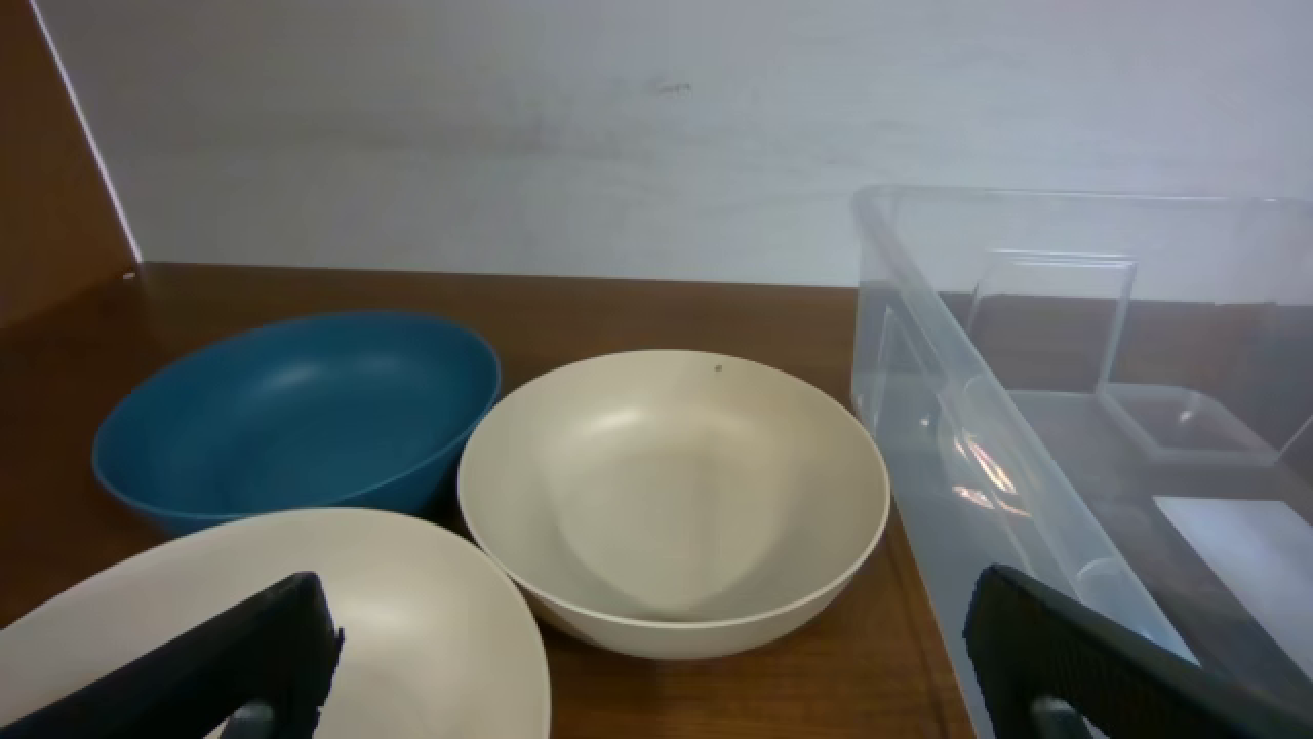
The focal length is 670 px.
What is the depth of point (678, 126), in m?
0.558
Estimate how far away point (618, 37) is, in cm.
52.8
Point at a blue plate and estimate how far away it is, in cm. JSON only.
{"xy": [316, 413], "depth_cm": 42.6}
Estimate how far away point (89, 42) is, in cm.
55.8
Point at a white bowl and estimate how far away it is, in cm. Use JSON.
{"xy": [678, 479], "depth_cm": 37.4}
